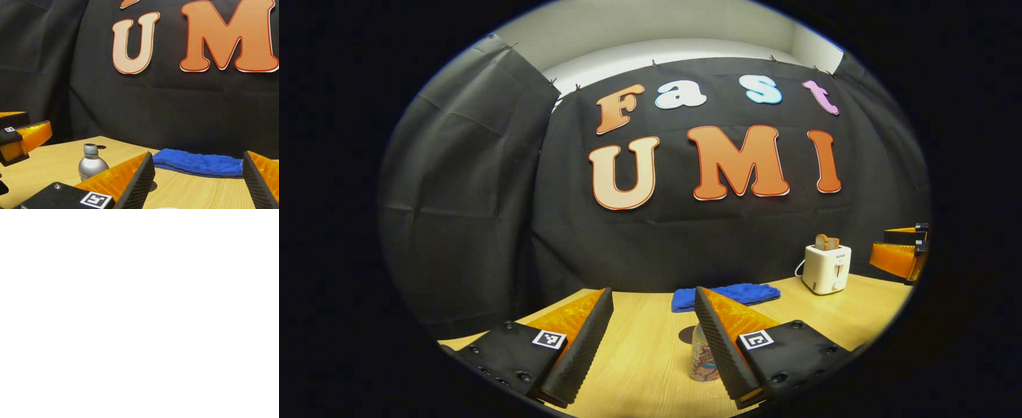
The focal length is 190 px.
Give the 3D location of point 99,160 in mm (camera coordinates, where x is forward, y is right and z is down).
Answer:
(328, -82, 119)

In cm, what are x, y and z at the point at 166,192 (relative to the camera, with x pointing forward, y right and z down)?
(44.9, 5.2, 27.9)

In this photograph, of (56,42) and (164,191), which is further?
(56,42)

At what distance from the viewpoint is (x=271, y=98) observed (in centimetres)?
47.2

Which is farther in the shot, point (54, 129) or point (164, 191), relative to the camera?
point (54, 129)

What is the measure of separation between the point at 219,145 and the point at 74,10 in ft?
4.006

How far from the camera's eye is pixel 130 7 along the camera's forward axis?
0.879 meters

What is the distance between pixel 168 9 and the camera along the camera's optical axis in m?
0.702

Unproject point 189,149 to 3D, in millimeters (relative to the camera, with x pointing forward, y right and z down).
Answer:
(703, 189, 215)

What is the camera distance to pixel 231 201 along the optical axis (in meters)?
0.355

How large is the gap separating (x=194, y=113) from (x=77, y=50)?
876 mm

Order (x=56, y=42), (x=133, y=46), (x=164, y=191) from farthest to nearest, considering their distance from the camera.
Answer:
(x=56, y=42) → (x=133, y=46) → (x=164, y=191)

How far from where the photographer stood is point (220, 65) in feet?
1.872

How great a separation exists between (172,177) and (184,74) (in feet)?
1.403

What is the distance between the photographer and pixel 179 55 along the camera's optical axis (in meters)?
0.678

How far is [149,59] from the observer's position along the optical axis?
0.772 meters

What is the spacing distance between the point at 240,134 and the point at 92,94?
0.802 meters

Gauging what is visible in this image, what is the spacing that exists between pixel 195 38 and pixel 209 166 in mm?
534

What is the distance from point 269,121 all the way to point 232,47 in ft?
1.065

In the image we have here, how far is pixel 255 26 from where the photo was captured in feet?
1.496

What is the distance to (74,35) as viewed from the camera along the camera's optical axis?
106.0cm

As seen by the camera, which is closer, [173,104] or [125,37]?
[173,104]

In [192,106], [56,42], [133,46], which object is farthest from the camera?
[56,42]
